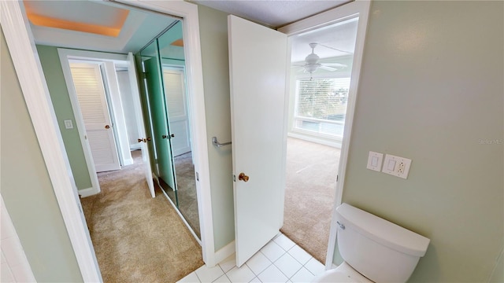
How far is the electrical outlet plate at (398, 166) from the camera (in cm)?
105.3
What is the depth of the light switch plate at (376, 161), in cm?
112.3
